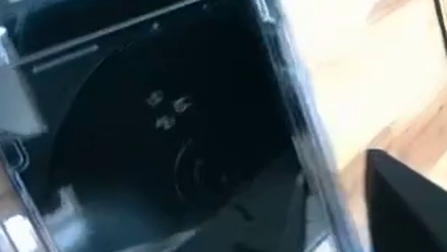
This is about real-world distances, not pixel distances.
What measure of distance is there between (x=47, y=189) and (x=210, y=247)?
0.15 meters

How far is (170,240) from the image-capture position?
21.7 centimetres

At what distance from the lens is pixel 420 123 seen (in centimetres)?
34.9

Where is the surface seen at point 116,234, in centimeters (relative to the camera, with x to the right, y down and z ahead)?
(-4.6, 4.7, 21.1)

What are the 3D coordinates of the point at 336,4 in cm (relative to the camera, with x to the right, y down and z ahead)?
(7.9, -8.5, 29.9)

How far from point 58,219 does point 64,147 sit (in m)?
0.03

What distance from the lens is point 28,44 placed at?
0.616ft

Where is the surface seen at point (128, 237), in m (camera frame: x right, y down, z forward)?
(-0.040, 0.048, 0.207)

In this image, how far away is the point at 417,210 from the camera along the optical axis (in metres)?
0.07

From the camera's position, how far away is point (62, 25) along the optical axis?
19.5 cm

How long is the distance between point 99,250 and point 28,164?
0.158 feet

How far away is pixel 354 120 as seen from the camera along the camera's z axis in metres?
0.31

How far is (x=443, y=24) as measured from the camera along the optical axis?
1.190 feet

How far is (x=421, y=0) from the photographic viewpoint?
1.168 ft

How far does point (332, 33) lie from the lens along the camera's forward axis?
297 mm
